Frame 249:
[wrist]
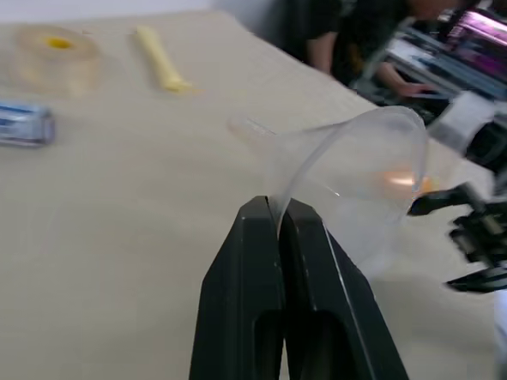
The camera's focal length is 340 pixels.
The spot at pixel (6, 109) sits 339 millimeters from the camera.
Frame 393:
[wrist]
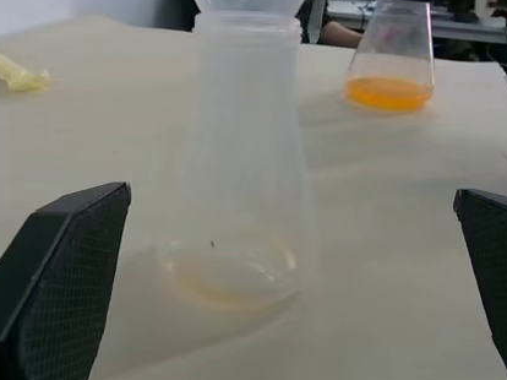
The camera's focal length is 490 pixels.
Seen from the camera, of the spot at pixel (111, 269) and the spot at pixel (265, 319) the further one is the spot at pixel (265, 319).
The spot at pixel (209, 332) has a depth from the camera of 208 millimeters.
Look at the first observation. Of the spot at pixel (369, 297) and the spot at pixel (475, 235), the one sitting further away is the spot at pixel (475, 235).
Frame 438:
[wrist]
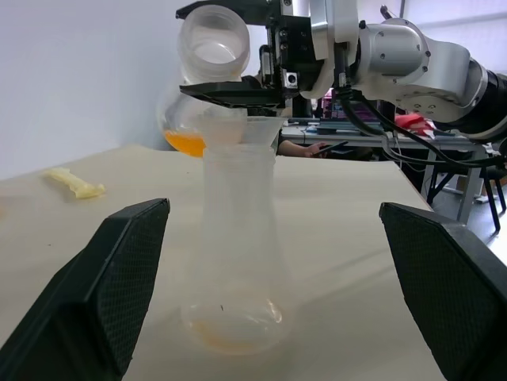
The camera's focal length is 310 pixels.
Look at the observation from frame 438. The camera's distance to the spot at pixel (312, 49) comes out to 212 millimeters.
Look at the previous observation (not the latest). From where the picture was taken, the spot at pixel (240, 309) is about 223 millimeters away.
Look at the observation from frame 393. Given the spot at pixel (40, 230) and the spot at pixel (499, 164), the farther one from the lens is the spot at pixel (499, 164).
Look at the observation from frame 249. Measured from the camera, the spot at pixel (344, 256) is 69 millimeters away.
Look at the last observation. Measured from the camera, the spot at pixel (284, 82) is 212 millimeters away.
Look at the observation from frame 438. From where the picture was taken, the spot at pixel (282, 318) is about 234 millimeters away.
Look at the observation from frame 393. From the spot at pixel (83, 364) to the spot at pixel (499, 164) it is 414 millimeters.
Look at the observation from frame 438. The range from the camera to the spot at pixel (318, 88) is 235 millimeters.
